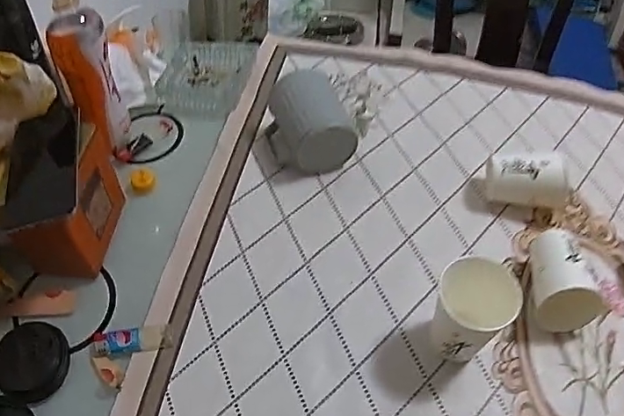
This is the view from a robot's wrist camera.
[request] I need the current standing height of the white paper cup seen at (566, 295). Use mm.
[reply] About 70 mm
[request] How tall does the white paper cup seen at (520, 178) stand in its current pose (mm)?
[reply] About 66 mm
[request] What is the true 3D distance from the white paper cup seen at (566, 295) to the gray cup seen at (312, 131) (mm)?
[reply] About 314 mm
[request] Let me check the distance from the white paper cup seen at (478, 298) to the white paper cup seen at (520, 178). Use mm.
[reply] About 197 mm
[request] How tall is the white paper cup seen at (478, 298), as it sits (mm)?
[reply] About 89 mm
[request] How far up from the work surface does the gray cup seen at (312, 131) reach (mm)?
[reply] About 83 mm
